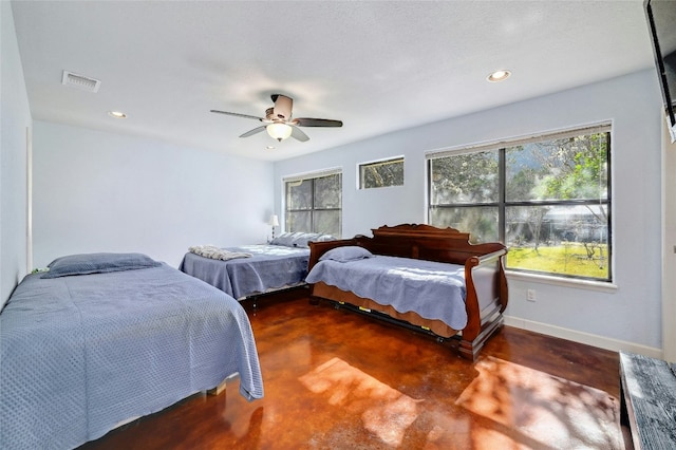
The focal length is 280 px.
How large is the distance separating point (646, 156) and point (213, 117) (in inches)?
169

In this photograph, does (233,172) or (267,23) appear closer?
(267,23)

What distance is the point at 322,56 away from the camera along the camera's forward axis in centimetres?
214

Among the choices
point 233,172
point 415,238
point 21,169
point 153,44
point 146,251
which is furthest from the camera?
point 233,172

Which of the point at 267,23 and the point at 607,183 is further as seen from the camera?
the point at 607,183

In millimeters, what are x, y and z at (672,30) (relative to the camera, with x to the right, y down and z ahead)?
(1517, -884, 1279)

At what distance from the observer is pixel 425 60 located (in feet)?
7.20

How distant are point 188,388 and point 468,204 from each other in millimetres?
3268

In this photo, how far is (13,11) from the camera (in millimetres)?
1681

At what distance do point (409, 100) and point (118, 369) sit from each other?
3124 millimetres

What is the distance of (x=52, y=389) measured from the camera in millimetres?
1133

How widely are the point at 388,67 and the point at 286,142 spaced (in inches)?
102

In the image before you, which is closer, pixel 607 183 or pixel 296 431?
pixel 296 431

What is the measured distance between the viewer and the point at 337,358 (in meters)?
2.34

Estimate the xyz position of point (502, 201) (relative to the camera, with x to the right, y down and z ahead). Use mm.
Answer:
(1845, -267, 3166)

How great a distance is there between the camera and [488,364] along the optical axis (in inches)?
88.6

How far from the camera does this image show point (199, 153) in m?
4.99

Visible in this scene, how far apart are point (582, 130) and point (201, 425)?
3.83 metres

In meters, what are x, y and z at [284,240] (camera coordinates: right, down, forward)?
(-0.97, 0.28, 5.14)

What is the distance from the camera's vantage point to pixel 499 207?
3199 millimetres

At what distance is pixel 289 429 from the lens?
1550 mm

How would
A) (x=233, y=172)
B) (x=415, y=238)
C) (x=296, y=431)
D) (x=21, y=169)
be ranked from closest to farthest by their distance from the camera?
(x=296, y=431) → (x=21, y=169) → (x=415, y=238) → (x=233, y=172)

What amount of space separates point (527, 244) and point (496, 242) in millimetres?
286
